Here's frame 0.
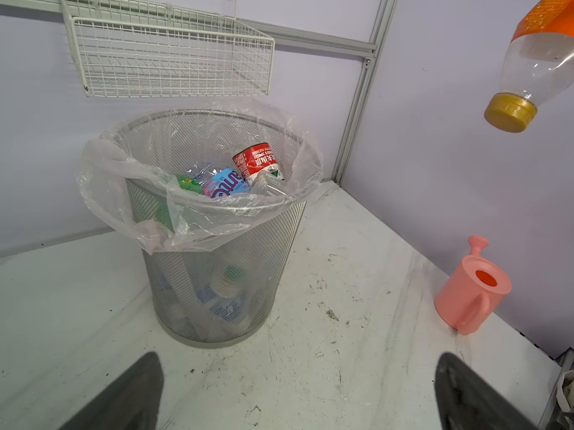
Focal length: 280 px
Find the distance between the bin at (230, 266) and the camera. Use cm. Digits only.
34.4
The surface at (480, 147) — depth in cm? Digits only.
63.7
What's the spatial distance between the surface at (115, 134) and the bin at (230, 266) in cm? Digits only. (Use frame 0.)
19.6
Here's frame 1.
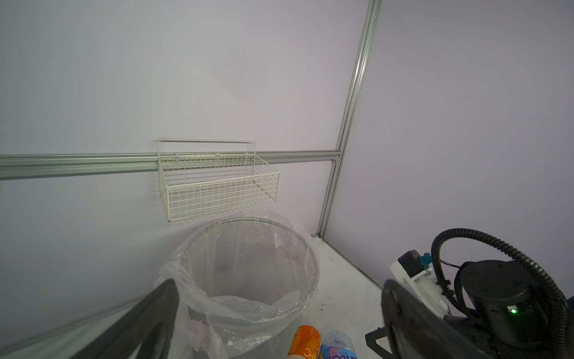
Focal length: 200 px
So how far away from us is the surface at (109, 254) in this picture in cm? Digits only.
51.0
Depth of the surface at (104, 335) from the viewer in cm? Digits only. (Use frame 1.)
6.3
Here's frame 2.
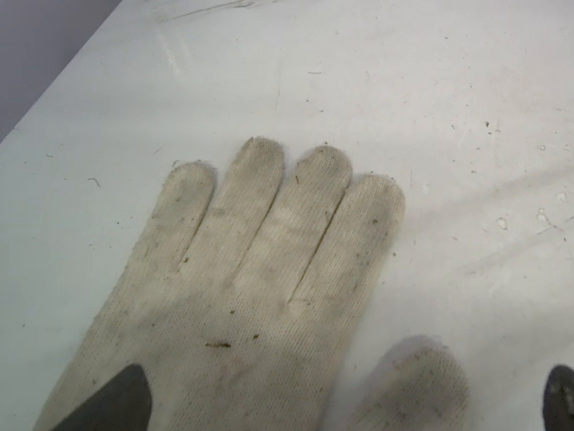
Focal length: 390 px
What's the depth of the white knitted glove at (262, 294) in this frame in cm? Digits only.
17.1
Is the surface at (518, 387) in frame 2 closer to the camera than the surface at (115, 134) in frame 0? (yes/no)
yes
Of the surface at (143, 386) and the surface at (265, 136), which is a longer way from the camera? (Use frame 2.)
surface at (265, 136)
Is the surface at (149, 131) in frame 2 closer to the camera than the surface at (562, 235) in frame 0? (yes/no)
yes
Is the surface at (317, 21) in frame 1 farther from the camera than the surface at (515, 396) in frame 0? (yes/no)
yes
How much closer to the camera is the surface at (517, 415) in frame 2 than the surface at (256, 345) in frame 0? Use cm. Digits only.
34.9
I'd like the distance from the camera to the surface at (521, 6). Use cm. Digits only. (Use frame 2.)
25.3
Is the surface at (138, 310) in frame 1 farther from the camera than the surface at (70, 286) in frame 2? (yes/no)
no
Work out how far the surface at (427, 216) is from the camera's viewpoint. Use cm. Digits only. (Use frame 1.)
66.5
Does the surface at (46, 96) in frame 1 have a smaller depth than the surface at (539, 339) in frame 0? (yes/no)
yes
